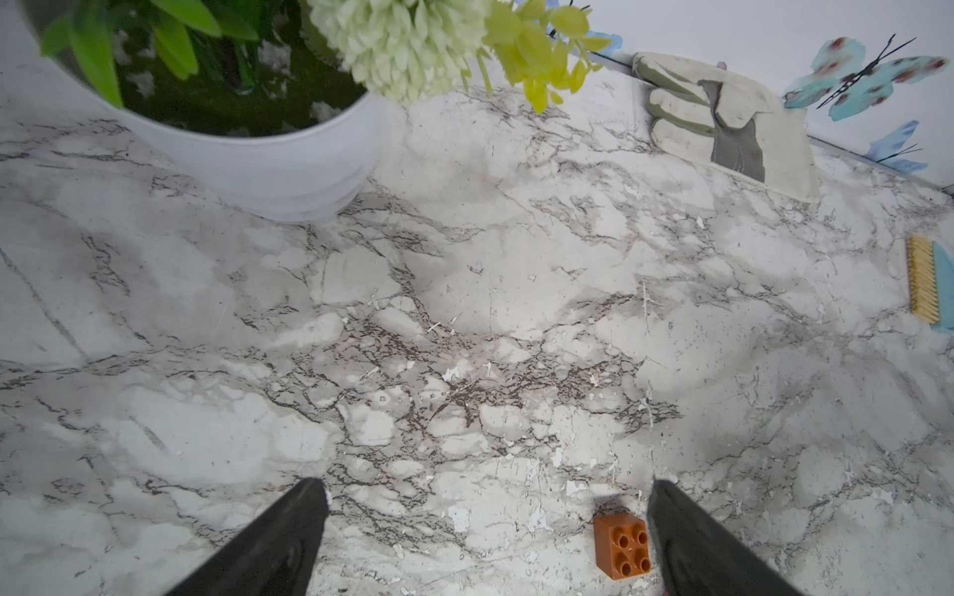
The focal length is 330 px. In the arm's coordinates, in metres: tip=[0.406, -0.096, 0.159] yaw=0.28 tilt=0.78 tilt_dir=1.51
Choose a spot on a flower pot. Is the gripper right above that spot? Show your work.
Flower pot: at (293, 177)
Where the gripper would land: (416, 436)
Offset right in the image ~ -0.072 m
Offset up in the image ~ 0.115 m
Image right, in the arm's axes = (cos(yaw), sin(yaw)) = (cos(0.28), sin(0.28)) = (0.961, 0.276)
Image up, in the arm's axes = (-sin(yaw), cos(yaw)) = (-0.276, 0.961)
Move = offset right * image right + offset up * image up = -0.072 * (0.961, 0.276) + 0.115 * (-0.276, 0.961) = (-0.101, 0.091) m
New position = tip + move = (0.406, -0.096) + (-0.101, 0.091) = (0.305, -0.005) m
Distance to move = sqrt((-0.101)**2 + 0.091**2) = 0.136 m
Lined up (within 0.02 m)? 0.136 >= 0.02, so no
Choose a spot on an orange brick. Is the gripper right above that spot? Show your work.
Orange brick: at (621, 535)
Where the gripper would land: (416, 436)
Offset right in the image ~ 0.143 m
Offset up in the image ~ -0.065 m
Image right, in the arm's axes = (cos(yaw), sin(yaw)) = (cos(0.28), sin(0.28)) = (0.961, 0.276)
Image up, in the arm's axes = (-sin(yaw), cos(yaw)) = (-0.276, 0.961)
Move = offset right * image right + offset up * image up = 0.143 * (0.961, 0.276) + (-0.065) * (-0.276, 0.961) = (0.155, -0.023) m
New position = tip + move = (0.406, -0.096) + (0.155, -0.023) = (0.561, -0.119) m
Distance to move = sqrt(0.155**2 + (-0.023)**2) = 0.157 m
Lined up (within 0.02 m)? 0.157 >= 0.02, so no
